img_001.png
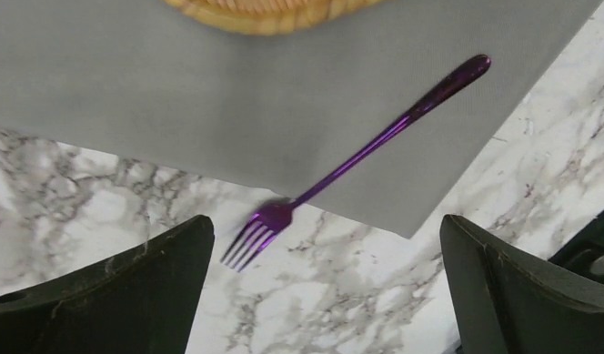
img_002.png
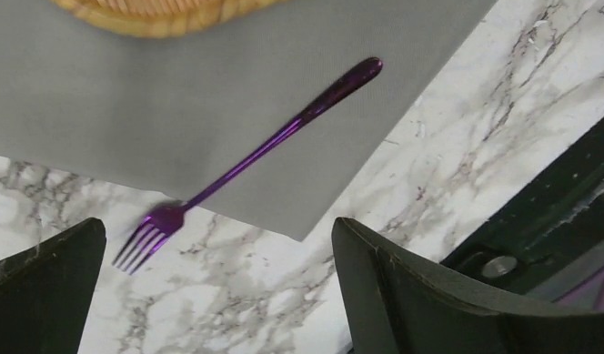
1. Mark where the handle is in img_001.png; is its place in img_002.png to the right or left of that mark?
left
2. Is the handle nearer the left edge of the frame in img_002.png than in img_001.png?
yes
